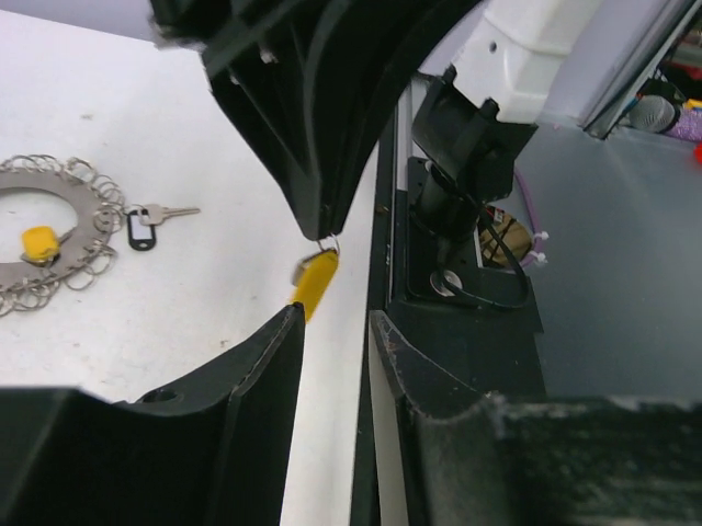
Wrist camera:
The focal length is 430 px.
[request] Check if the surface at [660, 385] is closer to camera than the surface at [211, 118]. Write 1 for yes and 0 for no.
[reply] 1
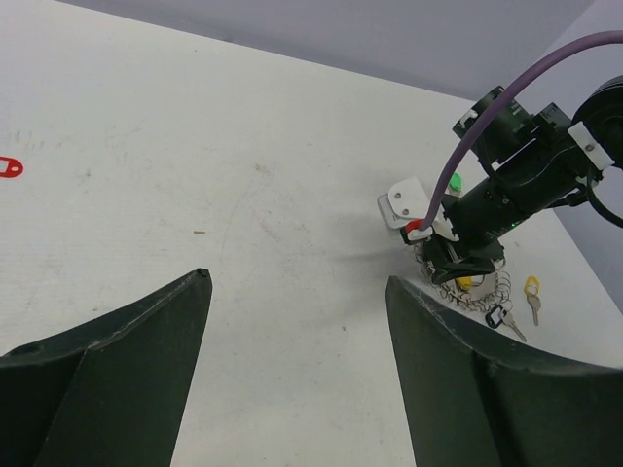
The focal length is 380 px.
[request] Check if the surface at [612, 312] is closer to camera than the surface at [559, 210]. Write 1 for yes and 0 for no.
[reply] 1
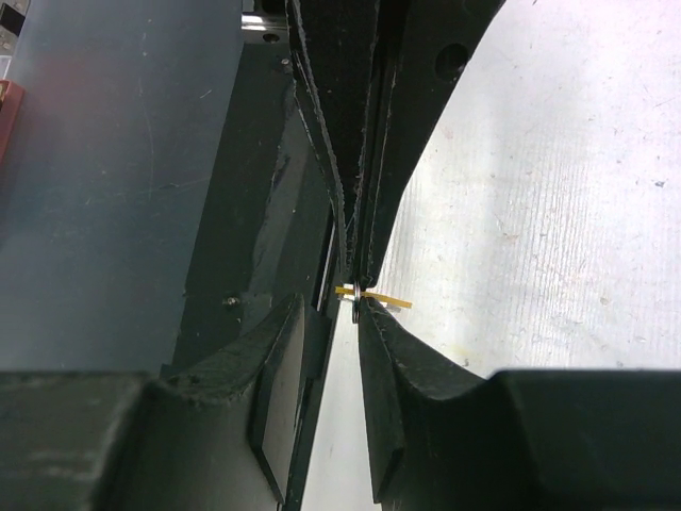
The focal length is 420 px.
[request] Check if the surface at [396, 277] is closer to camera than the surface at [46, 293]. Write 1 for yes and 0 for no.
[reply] 1
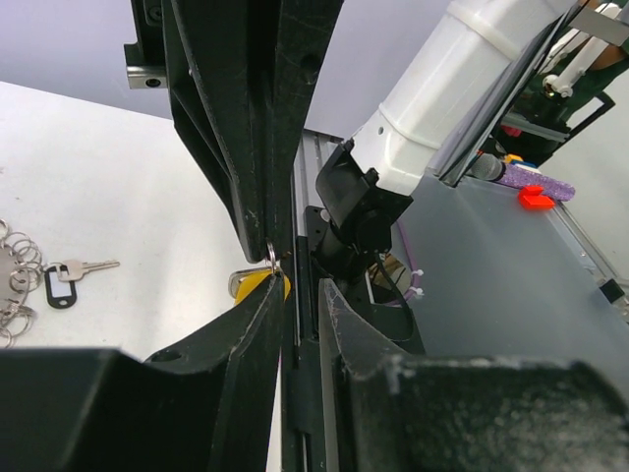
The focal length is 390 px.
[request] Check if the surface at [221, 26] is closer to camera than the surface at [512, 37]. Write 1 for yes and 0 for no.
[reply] 1
